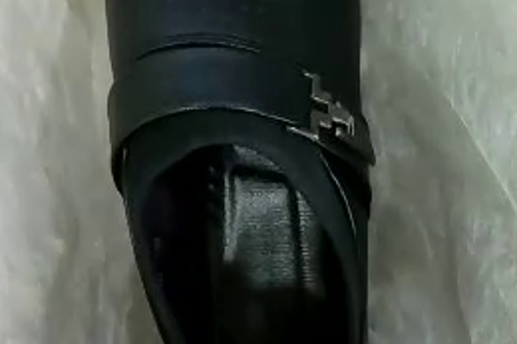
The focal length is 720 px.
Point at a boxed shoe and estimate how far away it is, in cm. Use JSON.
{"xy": [235, 108], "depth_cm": 20.4}
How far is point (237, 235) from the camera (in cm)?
22.6
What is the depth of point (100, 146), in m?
0.29
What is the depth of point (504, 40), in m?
0.20
